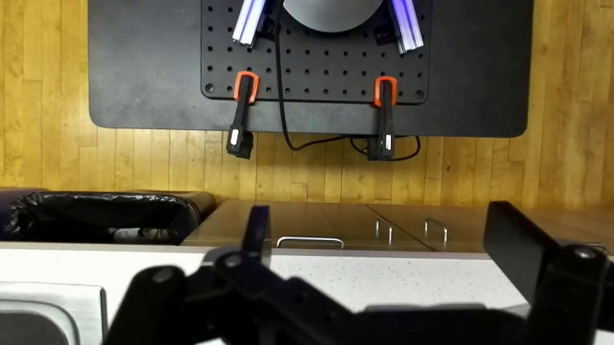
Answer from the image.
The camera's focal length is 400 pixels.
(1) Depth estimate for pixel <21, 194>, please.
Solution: About 102.5 cm from the camera.
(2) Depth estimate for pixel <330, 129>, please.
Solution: About 54.5 cm from the camera.
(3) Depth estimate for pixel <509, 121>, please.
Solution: About 56.1 cm from the camera.
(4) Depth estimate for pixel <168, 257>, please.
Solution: About 49.4 cm from the camera.
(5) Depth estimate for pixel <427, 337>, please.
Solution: About 8.5 cm from the camera.
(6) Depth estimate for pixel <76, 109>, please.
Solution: About 132.3 cm from the camera.
